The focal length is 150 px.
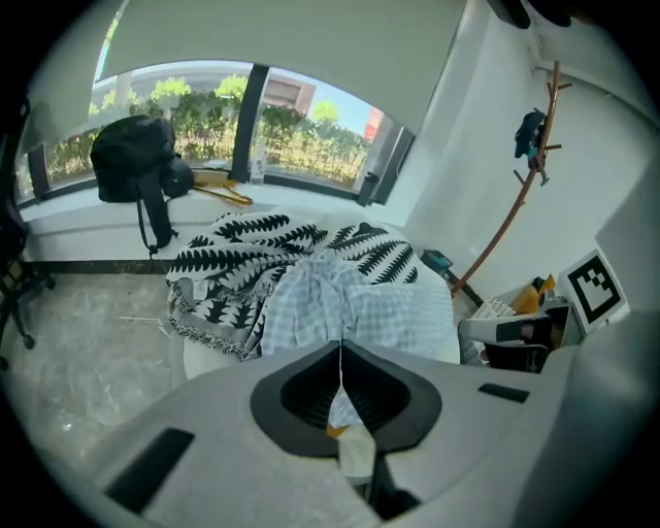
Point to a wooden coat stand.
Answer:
[519, 200]

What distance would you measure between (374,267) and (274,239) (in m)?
0.280

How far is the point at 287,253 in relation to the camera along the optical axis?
0.378 meters

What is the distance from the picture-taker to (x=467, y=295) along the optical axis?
4.244 ft

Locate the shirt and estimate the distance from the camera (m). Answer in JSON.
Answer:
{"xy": [352, 309], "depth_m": 0.317}

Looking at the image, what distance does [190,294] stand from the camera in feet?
0.804

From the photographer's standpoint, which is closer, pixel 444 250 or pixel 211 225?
pixel 211 225

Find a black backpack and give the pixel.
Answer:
(134, 164)

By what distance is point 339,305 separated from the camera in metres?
0.299

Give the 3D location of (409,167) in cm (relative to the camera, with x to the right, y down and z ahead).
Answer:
(47.0, -59.8, 82.0)

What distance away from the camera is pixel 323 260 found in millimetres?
378

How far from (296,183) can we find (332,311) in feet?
2.468

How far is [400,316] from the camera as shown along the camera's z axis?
316 mm

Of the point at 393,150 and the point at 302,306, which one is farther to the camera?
the point at 393,150

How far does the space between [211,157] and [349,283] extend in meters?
0.869

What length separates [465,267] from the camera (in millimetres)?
1301

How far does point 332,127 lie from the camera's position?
26.79 inches

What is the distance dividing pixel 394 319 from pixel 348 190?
85.2 cm

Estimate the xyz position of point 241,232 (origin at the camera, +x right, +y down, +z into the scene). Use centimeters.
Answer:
(-20.8, -7.1, 31.8)

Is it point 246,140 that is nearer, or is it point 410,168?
point 246,140
